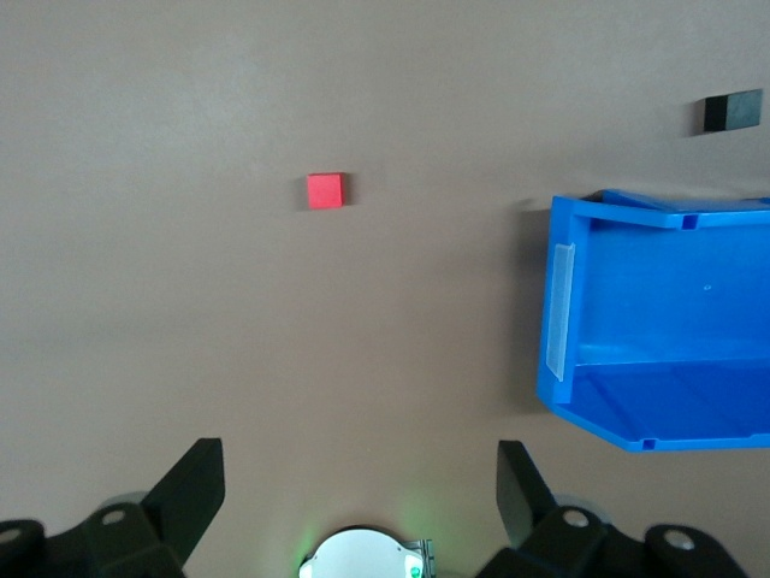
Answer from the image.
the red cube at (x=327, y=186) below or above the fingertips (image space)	above
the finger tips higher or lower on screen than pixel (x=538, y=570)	higher
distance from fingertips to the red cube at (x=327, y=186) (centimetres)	38.1
